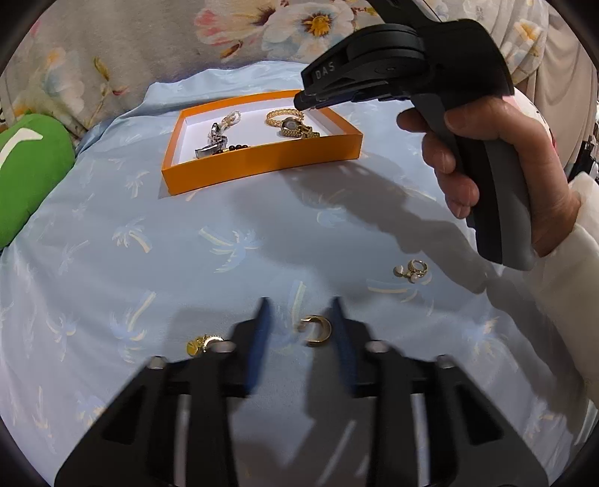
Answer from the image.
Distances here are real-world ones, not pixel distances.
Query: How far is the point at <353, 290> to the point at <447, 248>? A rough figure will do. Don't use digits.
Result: four inches
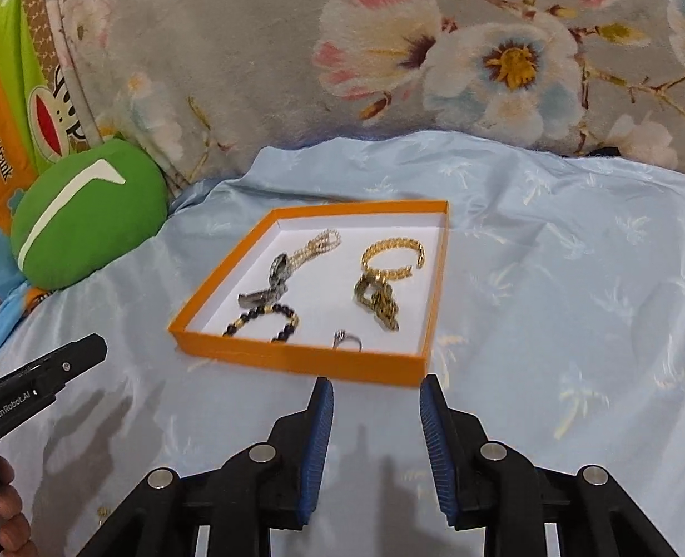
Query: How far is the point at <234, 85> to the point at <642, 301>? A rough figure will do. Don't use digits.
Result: twenty-two inches
